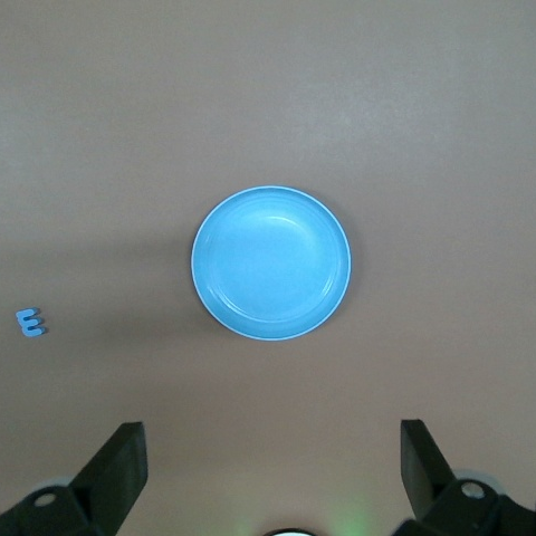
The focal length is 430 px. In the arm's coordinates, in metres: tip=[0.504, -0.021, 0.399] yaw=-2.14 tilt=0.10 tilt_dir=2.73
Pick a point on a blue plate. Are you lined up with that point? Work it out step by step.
Blue plate: pixel (271, 250)
Where the gripper would land: (285, 249)
Error right in the image ≈ -0.018 m
Error up in the image ≈ -0.002 m
Image right, in the arm's axes = (cos(yaw), sin(yaw)) = (cos(-2.14), sin(-2.14)) = (-0.539, -0.842)
Image up, in the arm's axes = (-sin(yaw), cos(yaw)) = (0.842, -0.539)
Move = error right * image right + error up * image up = -0.018 * (-0.539, -0.842) + (-0.002) * (0.842, -0.539) = (0.008, 0.016) m
Target = tip + move = (0.504, -0.021) + (0.008, 0.016) = (0.512, -0.005) m
Length of the move = sqrt(0.008^2 + 0.016^2) = 0.018 m
Lined up (within 0.02 m)? 0.018 < 0.02, so yes
